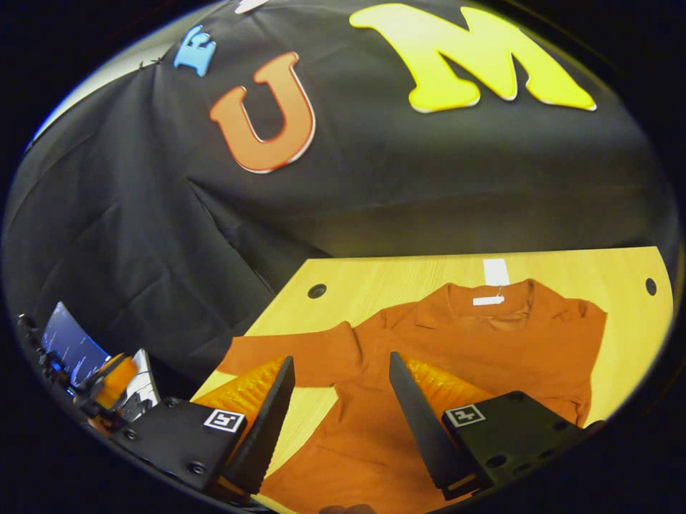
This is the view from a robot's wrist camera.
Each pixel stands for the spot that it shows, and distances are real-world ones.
For the log: distance between the point at (214, 320) and the point at (311, 213)? Round it. Answer in a sentence.
The point at (214, 320) and the point at (311, 213) sit about 66 cm from each other.
For this image, determine the depth of the point at (214, 320). Round it. Answer in a sentence.
The camera sees the point at (214, 320) at a depth of 81 cm.
Camera distance of the point at (311, 213)? Round it. Answer in a sentence.
The depth of the point at (311, 213) is 55 cm.
